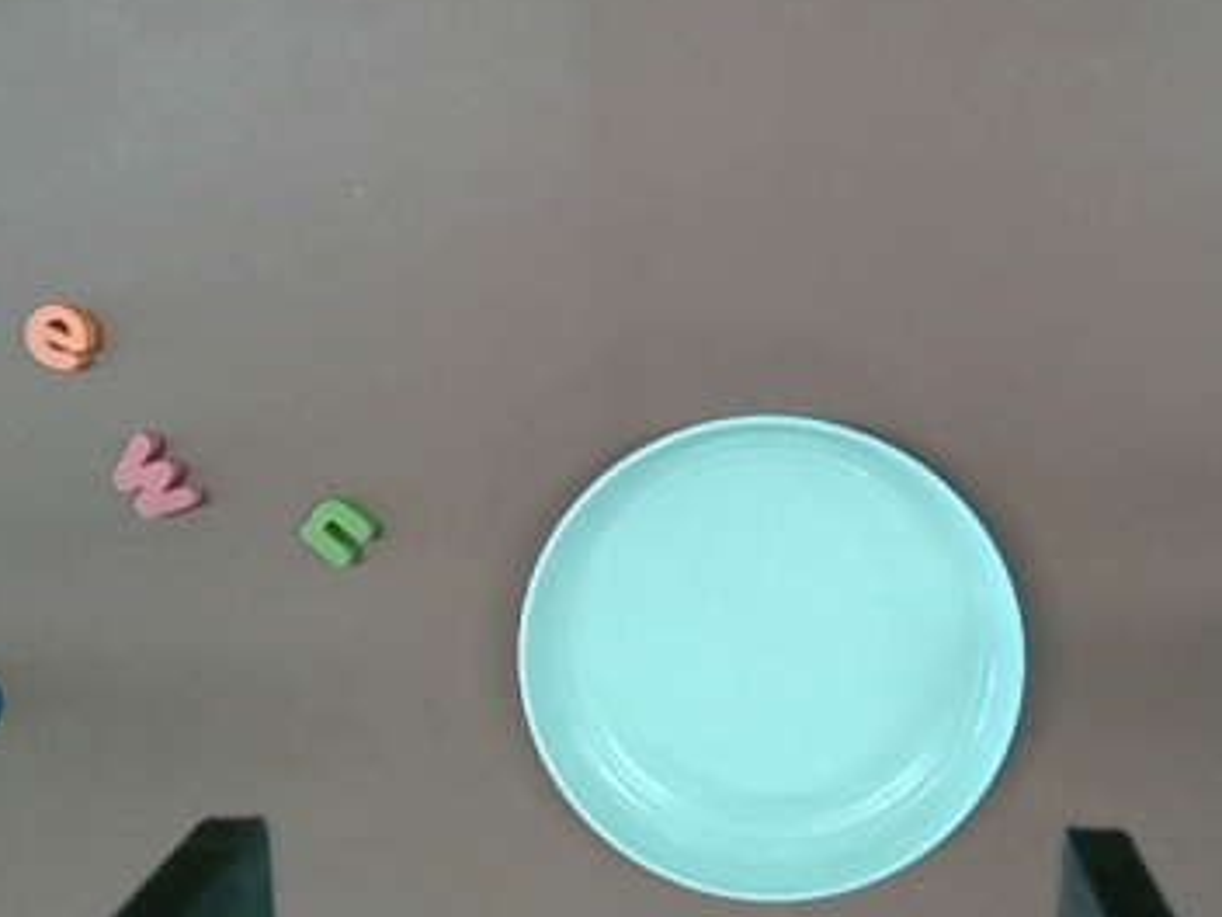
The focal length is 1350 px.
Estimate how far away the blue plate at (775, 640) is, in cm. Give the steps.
Real span ≈ 19.7 cm
Edges: (522, 658), (1022, 658)
Span in the image = 1022 - 522 = 500 px
Distance from the camera = focal length × real span / span in the image = 1350 × 19.7 / 500 = 53.2 cm
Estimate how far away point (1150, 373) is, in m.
0.529
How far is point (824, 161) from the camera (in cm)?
52.5
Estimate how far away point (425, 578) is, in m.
0.554
